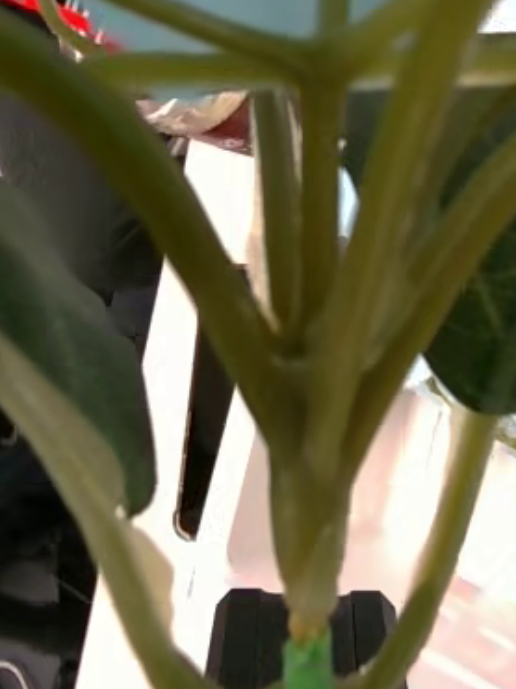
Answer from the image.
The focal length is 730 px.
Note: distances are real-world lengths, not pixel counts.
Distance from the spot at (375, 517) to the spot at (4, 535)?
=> In the real scene, the spot at (4, 535) and the spot at (375, 517) are separated by 0.374 m, point to point.
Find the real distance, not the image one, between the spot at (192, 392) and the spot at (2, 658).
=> The spot at (192, 392) and the spot at (2, 658) are 1.165 m apart.
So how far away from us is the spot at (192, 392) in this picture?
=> The camera sees the spot at (192, 392) at a depth of 0.463 m.
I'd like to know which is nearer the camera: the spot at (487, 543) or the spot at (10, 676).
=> Between the spot at (487, 543) and the spot at (10, 676), the one more in the foreground is the spot at (487, 543).
